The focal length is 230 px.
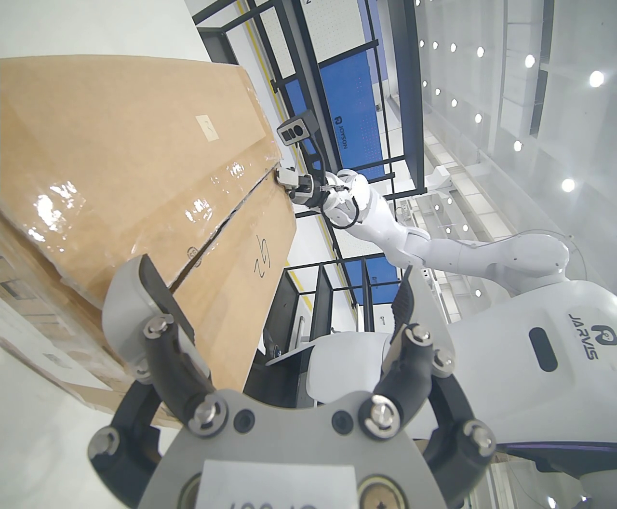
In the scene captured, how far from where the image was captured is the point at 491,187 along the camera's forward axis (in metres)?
4.124

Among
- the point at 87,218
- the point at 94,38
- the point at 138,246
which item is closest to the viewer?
the point at 87,218

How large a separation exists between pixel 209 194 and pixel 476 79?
606.5 centimetres

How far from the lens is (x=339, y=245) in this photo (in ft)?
12.995

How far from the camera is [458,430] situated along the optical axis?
6.4cm

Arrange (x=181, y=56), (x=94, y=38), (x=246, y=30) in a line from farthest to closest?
1. (x=246, y=30)
2. (x=181, y=56)
3. (x=94, y=38)

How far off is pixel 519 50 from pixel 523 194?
2286 mm

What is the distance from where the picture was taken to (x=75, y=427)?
0.628ft

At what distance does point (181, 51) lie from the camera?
1.331ft

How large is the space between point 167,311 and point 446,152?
254.05 inches

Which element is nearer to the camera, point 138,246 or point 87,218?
point 87,218

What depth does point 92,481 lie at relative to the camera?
190 mm

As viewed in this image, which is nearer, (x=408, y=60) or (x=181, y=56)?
(x=181, y=56)

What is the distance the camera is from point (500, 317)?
0.394 meters

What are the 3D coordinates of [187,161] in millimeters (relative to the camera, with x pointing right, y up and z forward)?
(-79, 72, 167)

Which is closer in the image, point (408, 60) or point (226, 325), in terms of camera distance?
point (226, 325)

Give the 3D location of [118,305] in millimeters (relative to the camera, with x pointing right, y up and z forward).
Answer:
(-63, -16, 79)

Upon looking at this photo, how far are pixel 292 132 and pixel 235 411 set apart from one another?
409 mm

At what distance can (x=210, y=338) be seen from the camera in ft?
0.509

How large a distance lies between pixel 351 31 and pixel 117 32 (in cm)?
270.2

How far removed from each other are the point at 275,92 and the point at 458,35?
4.259 metres

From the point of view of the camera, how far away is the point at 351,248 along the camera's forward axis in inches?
155.79

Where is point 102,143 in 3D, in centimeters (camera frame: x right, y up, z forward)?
(-9.6, 5.7, 10.9)
